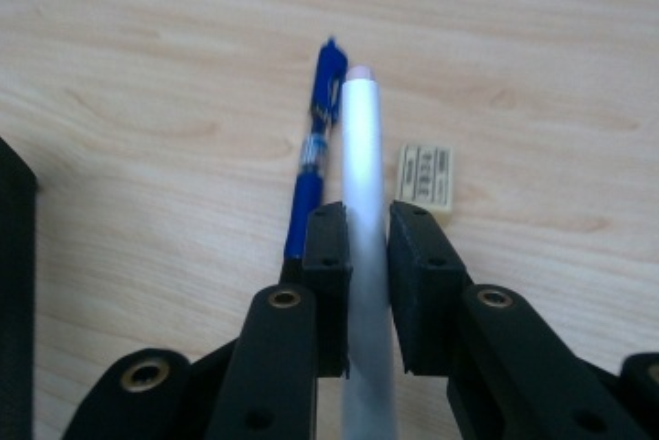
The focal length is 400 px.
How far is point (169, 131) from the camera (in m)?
0.20
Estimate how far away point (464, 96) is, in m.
0.20
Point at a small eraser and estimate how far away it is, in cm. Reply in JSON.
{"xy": [425, 175], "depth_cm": 15.8}
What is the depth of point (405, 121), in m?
0.19
